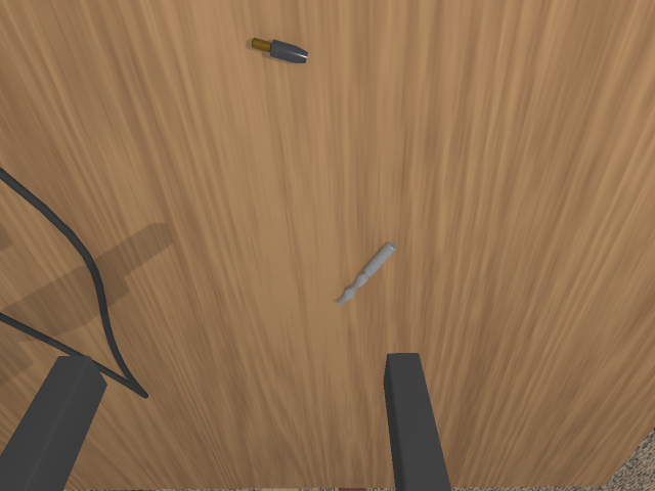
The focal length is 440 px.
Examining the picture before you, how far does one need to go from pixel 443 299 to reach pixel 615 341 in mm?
180

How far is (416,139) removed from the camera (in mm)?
283

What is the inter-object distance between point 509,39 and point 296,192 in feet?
0.53

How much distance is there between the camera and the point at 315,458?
58.1 centimetres

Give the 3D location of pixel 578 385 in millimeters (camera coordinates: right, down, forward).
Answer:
(265, 147, 461)

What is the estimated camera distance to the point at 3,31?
0.801ft

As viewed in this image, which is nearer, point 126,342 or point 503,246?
point 503,246

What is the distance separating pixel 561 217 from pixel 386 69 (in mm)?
174

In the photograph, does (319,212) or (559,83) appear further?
(319,212)

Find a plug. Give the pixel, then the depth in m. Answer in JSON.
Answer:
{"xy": [281, 50], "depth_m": 0.240}

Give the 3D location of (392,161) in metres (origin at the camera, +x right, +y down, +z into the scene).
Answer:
(0.044, -0.057, 0.293)

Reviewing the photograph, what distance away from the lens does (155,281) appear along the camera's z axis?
37.0 cm

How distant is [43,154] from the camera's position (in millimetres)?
294

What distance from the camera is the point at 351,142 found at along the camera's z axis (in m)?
0.28

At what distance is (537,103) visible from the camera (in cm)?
26.7

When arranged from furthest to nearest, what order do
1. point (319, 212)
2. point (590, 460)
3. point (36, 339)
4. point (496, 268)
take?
point (590, 460) > point (36, 339) > point (496, 268) > point (319, 212)

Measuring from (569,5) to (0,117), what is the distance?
342mm

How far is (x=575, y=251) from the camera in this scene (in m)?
0.34
